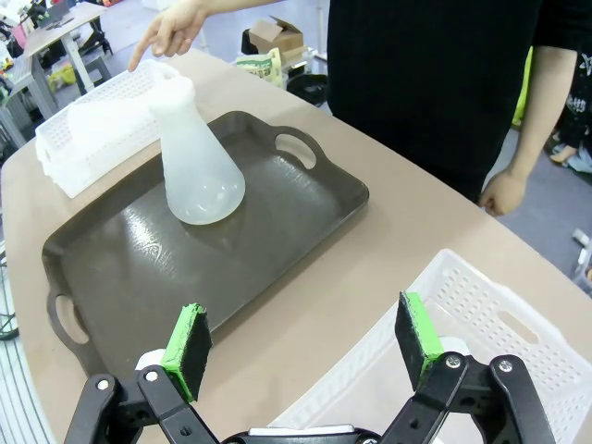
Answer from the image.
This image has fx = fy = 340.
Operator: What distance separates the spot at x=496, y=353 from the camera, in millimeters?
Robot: 293 millimeters.
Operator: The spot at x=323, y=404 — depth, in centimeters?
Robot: 27.2 centimeters.
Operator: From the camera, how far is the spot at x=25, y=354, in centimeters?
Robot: 32.1 centimeters.
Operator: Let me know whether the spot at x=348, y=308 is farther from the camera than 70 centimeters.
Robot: No.
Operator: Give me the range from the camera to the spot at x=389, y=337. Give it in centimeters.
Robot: 30.9 centimeters.
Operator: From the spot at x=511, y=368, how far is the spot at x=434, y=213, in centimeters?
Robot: 35.5 centimeters.
